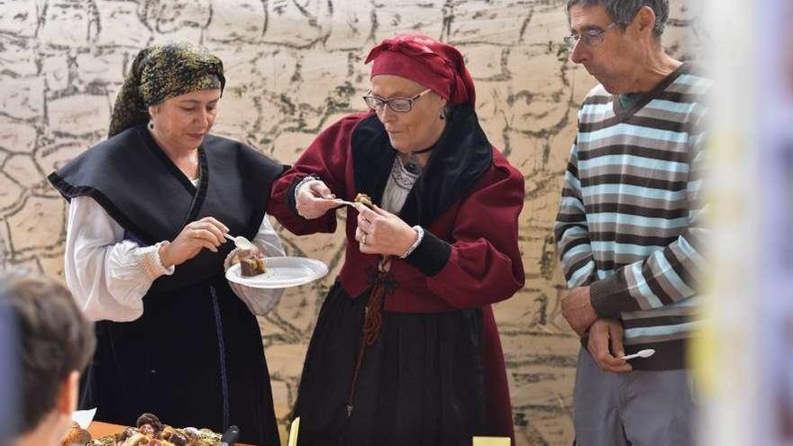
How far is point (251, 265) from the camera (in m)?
2.955
